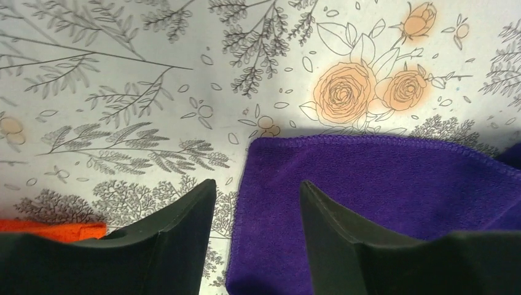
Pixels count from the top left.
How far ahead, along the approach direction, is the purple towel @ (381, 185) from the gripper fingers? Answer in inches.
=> 1.1 in
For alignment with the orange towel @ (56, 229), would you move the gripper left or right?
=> left
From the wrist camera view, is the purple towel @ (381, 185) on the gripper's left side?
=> no
